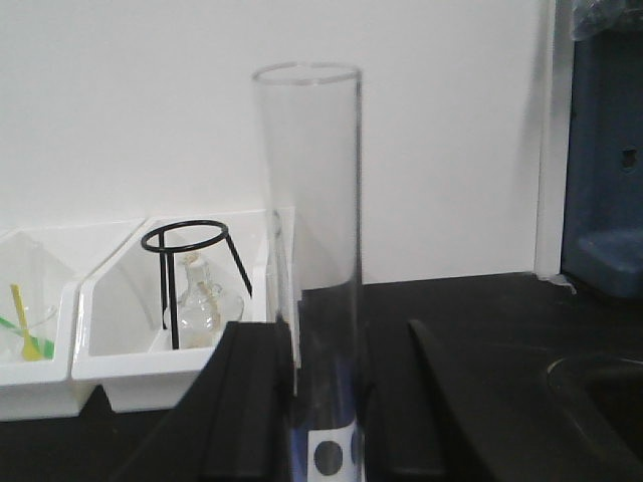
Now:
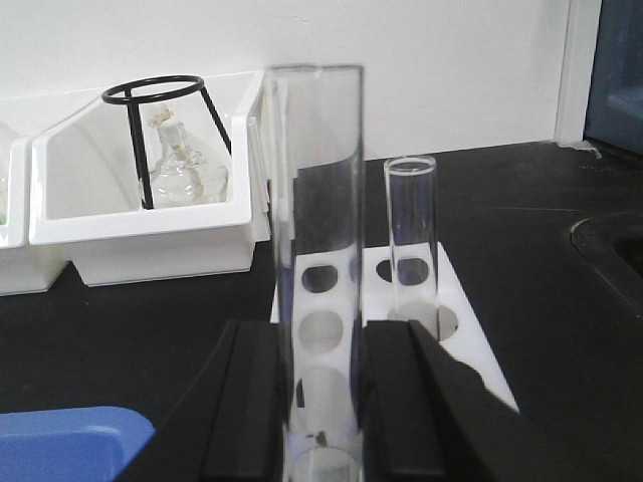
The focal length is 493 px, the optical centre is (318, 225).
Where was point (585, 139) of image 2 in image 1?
[561, 273]
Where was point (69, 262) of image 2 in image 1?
[99, 386]
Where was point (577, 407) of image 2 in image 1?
out of view
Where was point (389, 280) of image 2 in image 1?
hidden
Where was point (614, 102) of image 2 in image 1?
[584, 245]
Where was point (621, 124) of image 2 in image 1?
[591, 265]
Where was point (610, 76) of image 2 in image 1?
[580, 222]
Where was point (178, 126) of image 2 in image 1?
[203, 266]
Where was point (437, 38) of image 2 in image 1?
[428, 185]
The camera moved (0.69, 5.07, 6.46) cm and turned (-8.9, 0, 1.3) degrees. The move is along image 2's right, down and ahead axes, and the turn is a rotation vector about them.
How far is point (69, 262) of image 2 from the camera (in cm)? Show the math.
In image 1: (99, 386)
Lens distortion: small
Without the rotation = (99, 386) rotated by (8.9, 0, -1.3) degrees = (110, 309)
Disparity in y = 309 - 262 = 47 px
Pixels from centre = 309 - 225 = 84 px
Depth = (focal length * move down - pixels from centre * move ahead) / disparity = (493 * 5.07 - 84 * 6.46) / 47 = (2499.51 - 542.64) / 47 = 1956.87 / 47 = 41.6 cm
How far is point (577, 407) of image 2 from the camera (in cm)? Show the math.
In image 1: out of view, so can't triangulate
Depth ~ 24.6 cm
